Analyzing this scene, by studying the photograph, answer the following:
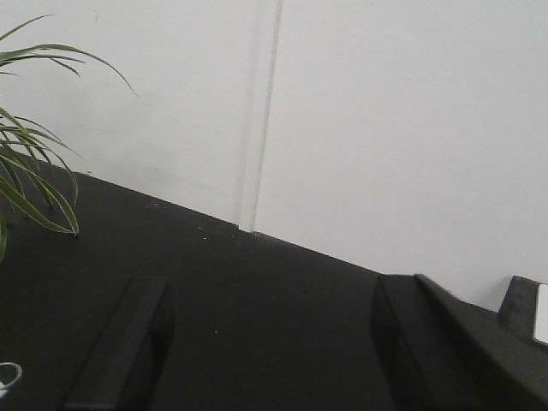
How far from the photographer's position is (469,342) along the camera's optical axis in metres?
0.079

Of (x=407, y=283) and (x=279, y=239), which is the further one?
(x=279, y=239)

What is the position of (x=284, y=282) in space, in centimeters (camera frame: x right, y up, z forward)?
(1.6, -13.7, 63.7)

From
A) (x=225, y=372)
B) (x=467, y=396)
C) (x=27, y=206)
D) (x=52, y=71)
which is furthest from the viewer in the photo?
(x=52, y=71)

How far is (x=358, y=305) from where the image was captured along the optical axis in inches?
24.02

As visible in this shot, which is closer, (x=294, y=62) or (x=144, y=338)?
(x=144, y=338)

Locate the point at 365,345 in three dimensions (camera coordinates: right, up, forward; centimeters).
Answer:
(11.4, -19.2, 53.2)

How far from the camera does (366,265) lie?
0.713 m

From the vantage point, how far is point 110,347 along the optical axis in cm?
8.7

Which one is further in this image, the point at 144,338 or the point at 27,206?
the point at 27,206

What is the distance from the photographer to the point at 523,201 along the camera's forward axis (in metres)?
0.590

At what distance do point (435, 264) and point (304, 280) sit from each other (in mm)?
207

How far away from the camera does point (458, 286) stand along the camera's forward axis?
659 millimetres

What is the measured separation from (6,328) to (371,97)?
1.822 feet

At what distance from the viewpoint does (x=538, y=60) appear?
1.779 ft

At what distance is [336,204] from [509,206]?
0.249 m

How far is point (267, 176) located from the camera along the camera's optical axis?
2.442 ft

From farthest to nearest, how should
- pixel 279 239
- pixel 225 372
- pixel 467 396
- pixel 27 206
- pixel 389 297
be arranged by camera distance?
pixel 279 239, pixel 27 206, pixel 225 372, pixel 389 297, pixel 467 396

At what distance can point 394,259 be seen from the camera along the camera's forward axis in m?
0.690

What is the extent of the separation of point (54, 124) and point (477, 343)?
3.304ft

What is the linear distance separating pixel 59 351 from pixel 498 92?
0.617 m

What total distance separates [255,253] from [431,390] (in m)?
0.638

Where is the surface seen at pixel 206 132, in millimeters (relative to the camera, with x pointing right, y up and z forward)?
(-123, 109, 771)
